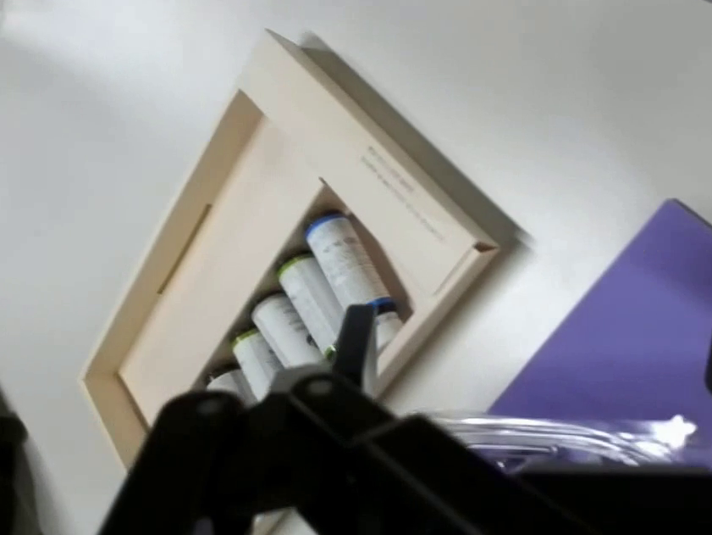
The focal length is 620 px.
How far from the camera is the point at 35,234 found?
57.1 cm

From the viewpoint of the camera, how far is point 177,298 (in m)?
0.44

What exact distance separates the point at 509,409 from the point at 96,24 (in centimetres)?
43.6

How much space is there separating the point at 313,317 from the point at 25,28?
441mm

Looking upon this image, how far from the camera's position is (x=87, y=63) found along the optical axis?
51.7 cm

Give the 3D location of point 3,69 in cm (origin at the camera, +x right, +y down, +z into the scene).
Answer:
(-31.9, -18.1, 61.0)

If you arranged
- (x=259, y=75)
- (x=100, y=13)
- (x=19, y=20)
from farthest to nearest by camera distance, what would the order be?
(x=19, y=20) → (x=100, y=13) → (x=259, y=75)

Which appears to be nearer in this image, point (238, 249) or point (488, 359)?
point (488, 359)

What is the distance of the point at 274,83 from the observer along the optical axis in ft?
1.11

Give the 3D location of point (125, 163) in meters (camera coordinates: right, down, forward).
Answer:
(-0.169, -0.077, 0.484)

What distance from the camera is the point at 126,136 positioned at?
0.48 m

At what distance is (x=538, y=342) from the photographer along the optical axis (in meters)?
0.27

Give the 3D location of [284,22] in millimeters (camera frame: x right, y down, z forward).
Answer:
(-42, -146, 376)

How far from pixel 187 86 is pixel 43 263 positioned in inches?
9.01

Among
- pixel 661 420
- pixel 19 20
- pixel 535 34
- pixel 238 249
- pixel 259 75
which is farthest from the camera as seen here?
pixel 19 20

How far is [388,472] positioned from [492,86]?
0.777 ft

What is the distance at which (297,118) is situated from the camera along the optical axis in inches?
12.90

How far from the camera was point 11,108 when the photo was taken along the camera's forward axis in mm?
600

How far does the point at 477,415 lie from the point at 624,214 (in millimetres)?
113

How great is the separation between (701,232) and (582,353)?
6.9 cm

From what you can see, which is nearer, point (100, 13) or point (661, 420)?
point (661, 420)

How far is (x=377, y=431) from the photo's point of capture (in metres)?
0.10

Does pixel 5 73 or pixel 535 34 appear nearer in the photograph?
pixel 535 34
